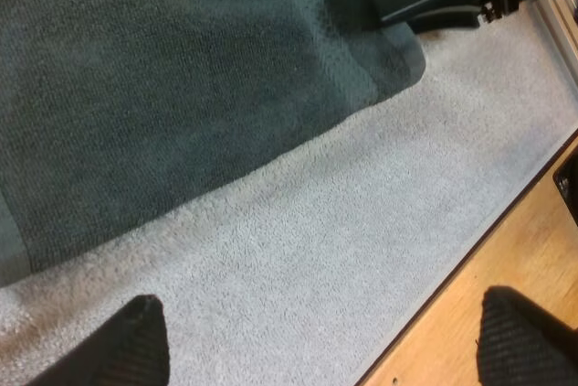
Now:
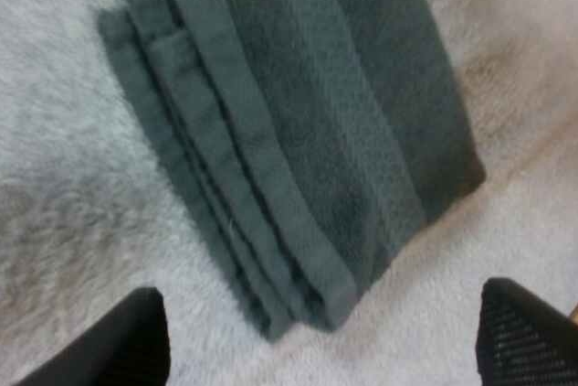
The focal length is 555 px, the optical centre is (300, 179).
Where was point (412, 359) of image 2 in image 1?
[345, 217]
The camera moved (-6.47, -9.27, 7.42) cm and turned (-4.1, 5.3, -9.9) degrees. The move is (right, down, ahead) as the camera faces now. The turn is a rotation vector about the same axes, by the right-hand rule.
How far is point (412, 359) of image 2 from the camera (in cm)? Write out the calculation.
Match in image 1: (345, 217)
Lens distortion: small
Without the rotation = (345, 217) rotated by (4.1, -5.3, 9.9) degrees = (290, 180)
Shift in y = 180 - 359 = -179 px
Pixels from centre = 180 - 179 = 1 px
Depth = (focal length · move down - pixels from centre · move ahead) / shift = (555 · (-9.27) - 1 · 7.42) / (-179) = (-5144.85 - 7.42) / (-179) = -5152.27 / (-179) = 28.8 cm
